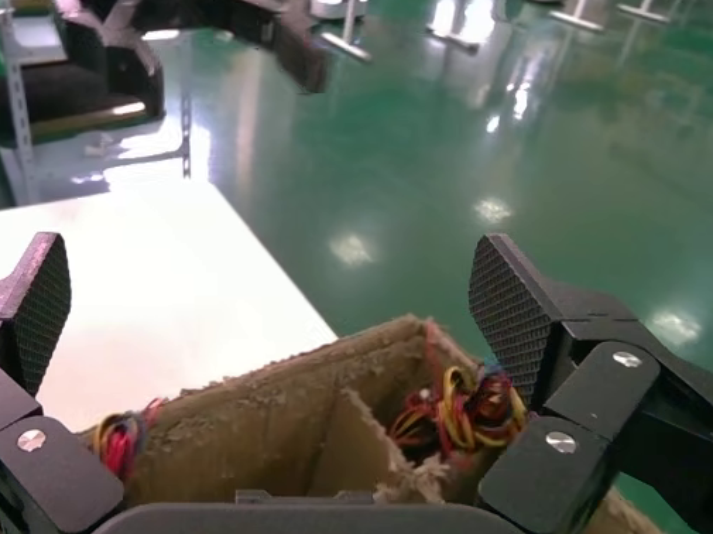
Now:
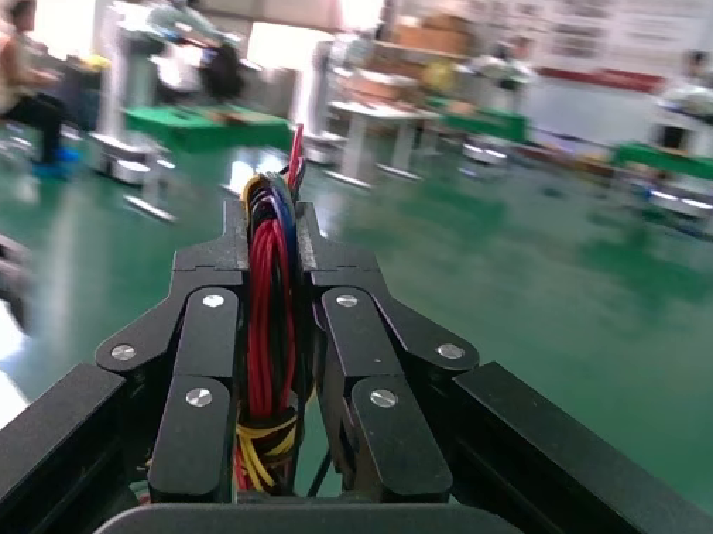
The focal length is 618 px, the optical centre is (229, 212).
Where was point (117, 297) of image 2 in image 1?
[309, 135]
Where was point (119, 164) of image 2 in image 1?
[316, 0]
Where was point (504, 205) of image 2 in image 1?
out of view
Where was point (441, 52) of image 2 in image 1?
out of view
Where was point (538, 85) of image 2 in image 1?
out of view
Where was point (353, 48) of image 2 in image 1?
out of view
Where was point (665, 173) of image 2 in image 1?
out of view
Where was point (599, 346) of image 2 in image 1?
out of view
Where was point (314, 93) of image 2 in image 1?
out of view
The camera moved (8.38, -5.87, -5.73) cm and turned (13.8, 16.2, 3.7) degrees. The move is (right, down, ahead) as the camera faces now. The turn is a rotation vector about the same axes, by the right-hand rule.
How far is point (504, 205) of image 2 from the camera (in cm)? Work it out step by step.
Same point in image 1: out of view, so can't triangulate
Estimated depth ~ 548.8 cm
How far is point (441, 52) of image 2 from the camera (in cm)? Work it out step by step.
Same point in image 1: out of view, so can't triangulate
Estimated depth ~ 703.8 cm
